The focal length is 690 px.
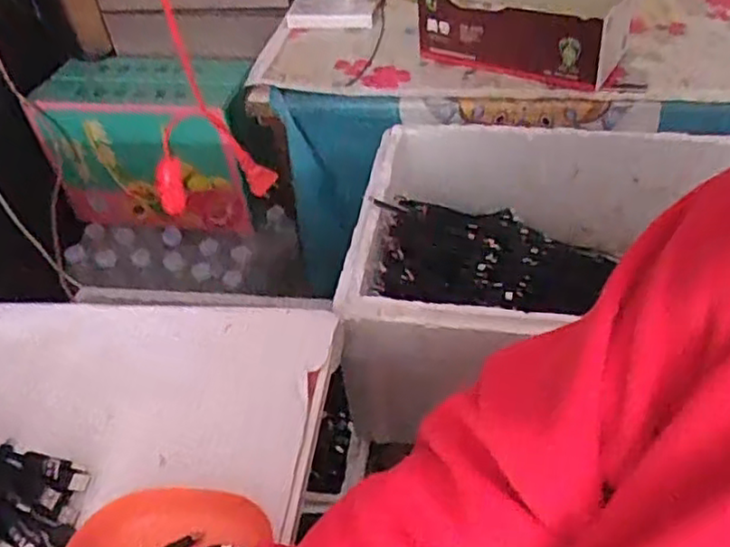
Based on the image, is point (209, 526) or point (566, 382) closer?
point (566, 382)

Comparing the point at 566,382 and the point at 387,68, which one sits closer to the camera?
the point at 566,382

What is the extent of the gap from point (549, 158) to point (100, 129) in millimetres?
672

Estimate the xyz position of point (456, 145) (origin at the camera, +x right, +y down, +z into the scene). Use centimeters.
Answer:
(11.9, -16.6, 88.3)

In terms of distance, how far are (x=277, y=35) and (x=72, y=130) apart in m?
0.34

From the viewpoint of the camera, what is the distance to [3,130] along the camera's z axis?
111.9 centimetres

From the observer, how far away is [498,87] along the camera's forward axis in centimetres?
86.5

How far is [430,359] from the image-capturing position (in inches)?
25.62

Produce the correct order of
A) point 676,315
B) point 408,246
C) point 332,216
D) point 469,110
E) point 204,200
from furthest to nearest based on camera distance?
1. point 204,200
2. point 332,216
3. point 469,110
4. point 408,246
5. point 676,315

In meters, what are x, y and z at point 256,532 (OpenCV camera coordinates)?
(-0.072, 0.175, 0.473)

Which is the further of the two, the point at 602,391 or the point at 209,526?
the point at 209,526

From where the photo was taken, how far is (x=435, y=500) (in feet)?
1.15

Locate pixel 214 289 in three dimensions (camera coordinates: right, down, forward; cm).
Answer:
(-24.3, 2.6, 115.0)

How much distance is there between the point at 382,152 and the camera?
0.83 metres

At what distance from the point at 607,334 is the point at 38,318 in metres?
0.54

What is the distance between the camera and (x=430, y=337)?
25.36 inches

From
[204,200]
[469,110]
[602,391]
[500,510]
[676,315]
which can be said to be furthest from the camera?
[204,200]

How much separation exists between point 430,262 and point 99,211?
2.360ft

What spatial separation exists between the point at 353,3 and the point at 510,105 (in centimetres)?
33.3

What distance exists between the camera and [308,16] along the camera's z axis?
1015 mm

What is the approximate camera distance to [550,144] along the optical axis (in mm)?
858

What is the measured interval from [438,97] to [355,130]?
4.66 inches

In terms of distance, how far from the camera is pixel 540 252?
0.75 metres
